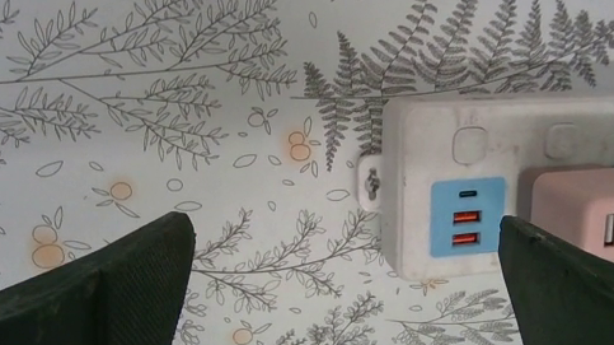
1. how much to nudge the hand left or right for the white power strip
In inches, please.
Something like 1.5 in right.
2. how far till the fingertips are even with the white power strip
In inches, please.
About 2.2 in along the axis.
